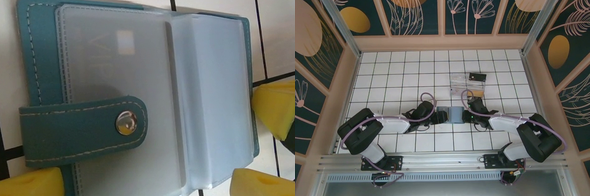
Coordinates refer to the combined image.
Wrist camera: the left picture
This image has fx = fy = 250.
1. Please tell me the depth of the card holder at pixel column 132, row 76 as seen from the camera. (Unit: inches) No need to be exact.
Maybe 4 in.
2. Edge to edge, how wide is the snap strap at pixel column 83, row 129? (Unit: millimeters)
About 20 mm.
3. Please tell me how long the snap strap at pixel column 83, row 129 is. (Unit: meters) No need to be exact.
0.05 m, roughly.
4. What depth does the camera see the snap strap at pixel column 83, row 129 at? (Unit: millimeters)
That's 89 mm.
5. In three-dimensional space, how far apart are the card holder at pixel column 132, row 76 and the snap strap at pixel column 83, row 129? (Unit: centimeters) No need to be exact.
Roughly 3 cm.
